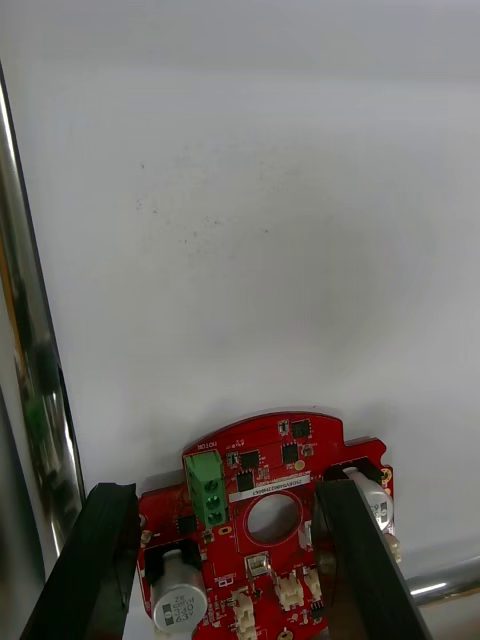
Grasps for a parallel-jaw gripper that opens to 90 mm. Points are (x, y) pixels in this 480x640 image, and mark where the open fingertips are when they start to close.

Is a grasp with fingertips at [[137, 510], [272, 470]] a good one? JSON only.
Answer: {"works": true}

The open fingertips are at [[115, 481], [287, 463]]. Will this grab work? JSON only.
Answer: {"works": true}

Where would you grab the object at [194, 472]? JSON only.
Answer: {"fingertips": [[152, 490], [255, 473]]}

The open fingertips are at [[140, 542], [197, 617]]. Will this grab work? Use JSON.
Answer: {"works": true}

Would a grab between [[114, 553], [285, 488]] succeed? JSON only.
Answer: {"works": false, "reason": "slips"}

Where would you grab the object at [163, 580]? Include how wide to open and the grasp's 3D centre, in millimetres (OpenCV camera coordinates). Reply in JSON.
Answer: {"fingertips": [[112, 591], [235, 560]], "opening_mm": 38, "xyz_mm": [-17, 82, 121]}

